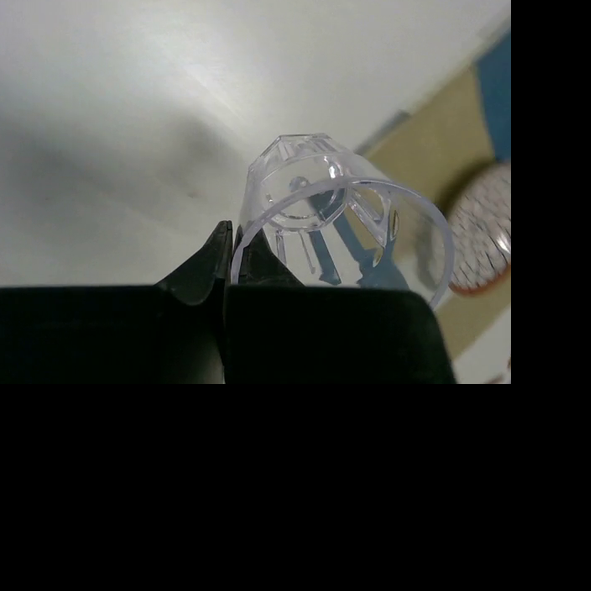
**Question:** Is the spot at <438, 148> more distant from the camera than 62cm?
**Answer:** no

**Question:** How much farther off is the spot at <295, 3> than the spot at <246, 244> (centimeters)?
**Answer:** How much farther the spot at <295, 3> is than the spot at <246, 244> from the camera: 18.4cm.

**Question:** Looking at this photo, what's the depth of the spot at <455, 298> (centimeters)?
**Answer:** Looking through the camera, the spot at <455, 298> is about 53.3cm away.

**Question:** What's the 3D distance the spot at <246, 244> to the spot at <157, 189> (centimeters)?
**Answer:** In the real scene, the spot at <246, 244> and the spot at <157, 189> are separated by 20.7cm, point to point.

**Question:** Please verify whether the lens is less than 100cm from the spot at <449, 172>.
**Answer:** yes

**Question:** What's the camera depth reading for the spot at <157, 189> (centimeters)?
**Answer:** The range from the camera to the spot at <157, 189> is 29.9cm.

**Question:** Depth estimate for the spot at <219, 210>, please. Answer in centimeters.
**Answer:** From the viewpoint of this photo, the spot at <219, 210> is 32.8cm away.

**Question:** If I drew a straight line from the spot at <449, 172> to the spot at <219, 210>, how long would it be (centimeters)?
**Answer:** The Euclidean distance from the spot at <449, 172> to the spot at <219, 210> measures 31.5cm.

